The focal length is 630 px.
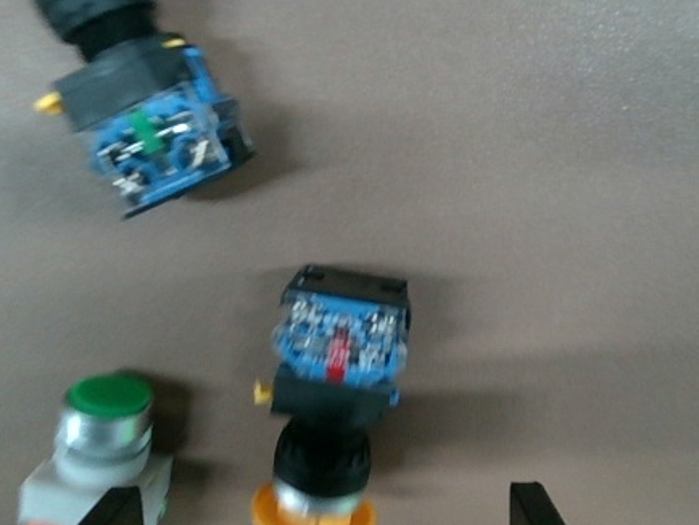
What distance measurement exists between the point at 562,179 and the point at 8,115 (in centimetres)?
16.5

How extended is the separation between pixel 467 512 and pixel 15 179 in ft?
0.598

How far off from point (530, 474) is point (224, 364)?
0.107m

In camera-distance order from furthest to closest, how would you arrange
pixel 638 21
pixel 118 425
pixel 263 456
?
pixel 263 456 > pixel 118 425 > pixel 638 21

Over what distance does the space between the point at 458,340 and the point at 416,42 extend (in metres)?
0.089

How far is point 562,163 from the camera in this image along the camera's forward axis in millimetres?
175

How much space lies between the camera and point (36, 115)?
18.9 cm

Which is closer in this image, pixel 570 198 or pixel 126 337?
pixel 570 198

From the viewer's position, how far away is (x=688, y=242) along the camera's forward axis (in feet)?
0.578

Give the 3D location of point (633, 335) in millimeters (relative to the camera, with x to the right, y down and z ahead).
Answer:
(86, 22, 185)

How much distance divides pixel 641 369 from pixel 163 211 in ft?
0.508

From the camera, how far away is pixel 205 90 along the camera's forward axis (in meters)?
0.162

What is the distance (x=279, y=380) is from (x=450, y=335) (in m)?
0.056

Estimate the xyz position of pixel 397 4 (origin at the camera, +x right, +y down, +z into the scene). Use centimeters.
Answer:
(1.3, -7.0, 16.9)

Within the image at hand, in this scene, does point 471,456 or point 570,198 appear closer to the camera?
point 570,198

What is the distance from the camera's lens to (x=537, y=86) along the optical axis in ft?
0.559

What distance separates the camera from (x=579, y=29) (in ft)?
0.542

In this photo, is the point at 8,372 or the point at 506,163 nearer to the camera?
the point at 506,163

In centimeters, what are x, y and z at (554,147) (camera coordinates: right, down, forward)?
(5.8, -3.2, 17.4)

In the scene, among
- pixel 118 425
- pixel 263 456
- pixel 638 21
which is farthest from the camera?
pixel 263 456

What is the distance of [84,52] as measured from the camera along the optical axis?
0.158 meters

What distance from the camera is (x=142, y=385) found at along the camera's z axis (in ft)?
0.669

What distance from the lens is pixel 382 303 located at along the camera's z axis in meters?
0.166
